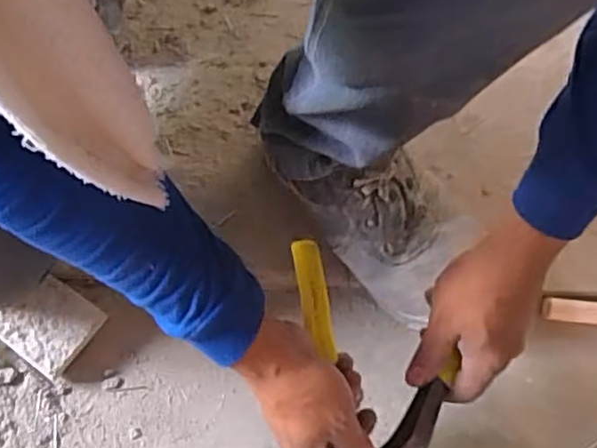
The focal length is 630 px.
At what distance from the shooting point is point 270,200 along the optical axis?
2.249 ft

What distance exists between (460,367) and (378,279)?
12.9 cm

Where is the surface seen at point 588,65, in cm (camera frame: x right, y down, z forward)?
(16.0, -8.5, 42.4)

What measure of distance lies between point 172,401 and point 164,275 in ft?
0.71

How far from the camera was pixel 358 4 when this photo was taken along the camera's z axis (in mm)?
345

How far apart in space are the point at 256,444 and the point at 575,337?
0.32 metres

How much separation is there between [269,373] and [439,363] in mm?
143

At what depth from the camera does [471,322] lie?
0.47 m

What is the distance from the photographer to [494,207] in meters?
0.72

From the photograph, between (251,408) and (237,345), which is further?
(251,408)

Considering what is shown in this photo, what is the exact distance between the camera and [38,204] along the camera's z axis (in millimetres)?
343

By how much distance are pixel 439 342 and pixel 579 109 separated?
0.18 meters

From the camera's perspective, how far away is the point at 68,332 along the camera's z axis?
557 millimetres

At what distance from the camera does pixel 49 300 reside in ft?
1.85

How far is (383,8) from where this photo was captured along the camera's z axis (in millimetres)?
332

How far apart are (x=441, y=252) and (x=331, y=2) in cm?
30.4

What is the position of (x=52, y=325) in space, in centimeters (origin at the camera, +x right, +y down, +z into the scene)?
(-23.1, 9.5, 55.7)

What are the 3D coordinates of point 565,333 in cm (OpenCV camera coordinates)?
(24.7, 11.1, 65.6)

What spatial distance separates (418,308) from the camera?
615mm
